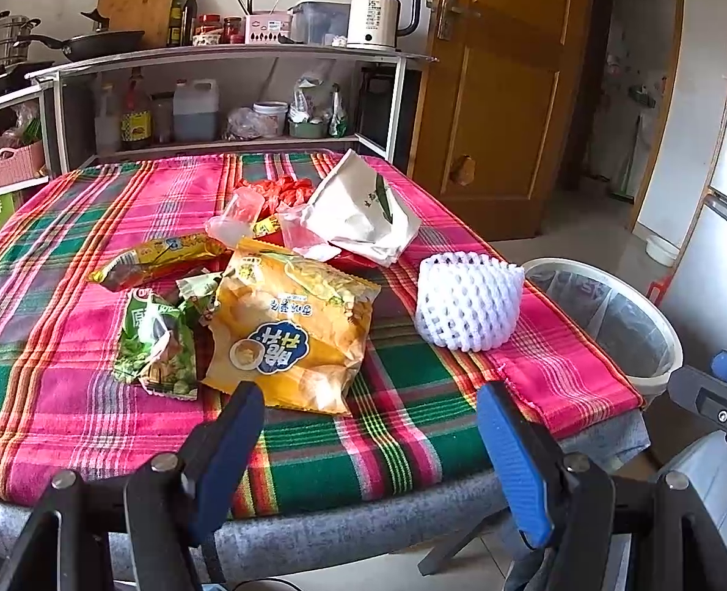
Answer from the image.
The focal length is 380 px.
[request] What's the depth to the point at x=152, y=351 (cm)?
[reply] 18.6 centimetres
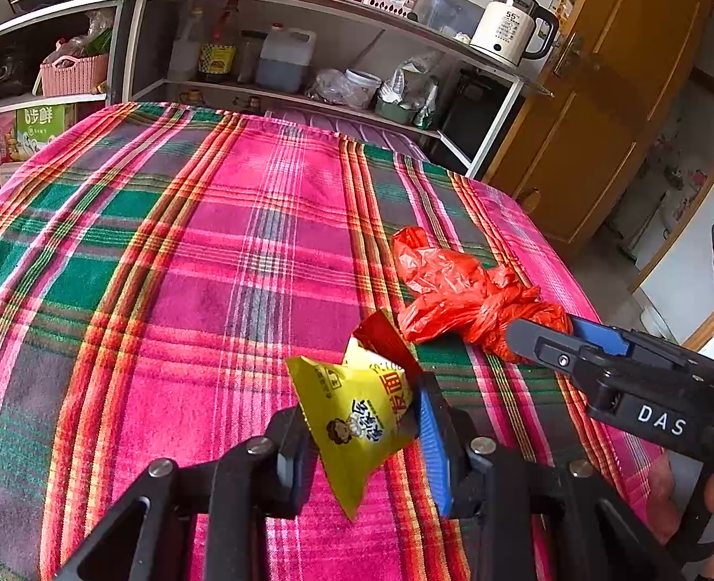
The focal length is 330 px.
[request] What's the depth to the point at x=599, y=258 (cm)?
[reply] 210.5 centimetres
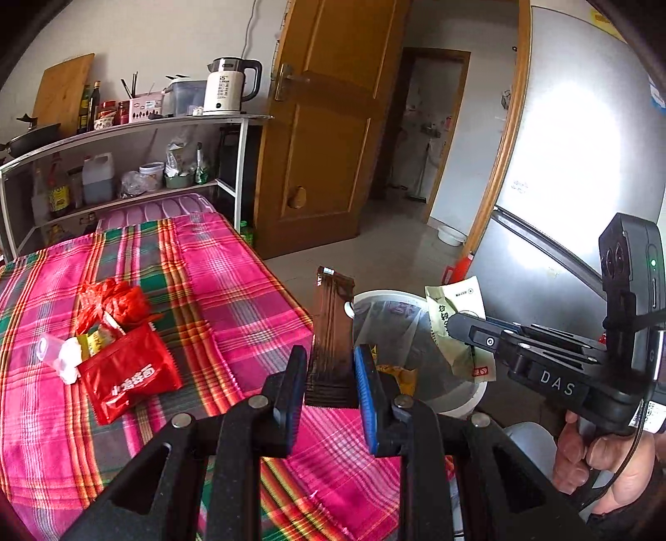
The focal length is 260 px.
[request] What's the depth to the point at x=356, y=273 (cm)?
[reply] 139.3 centimetres
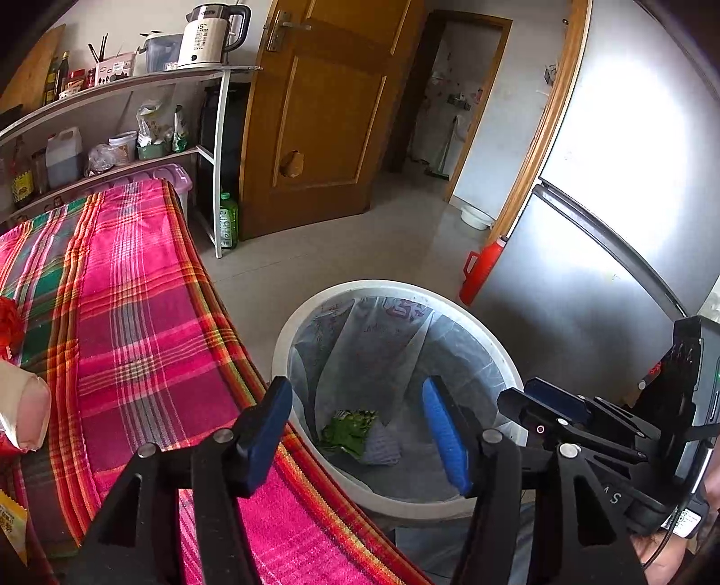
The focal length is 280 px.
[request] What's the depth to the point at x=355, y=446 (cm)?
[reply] 30.6 centimetres
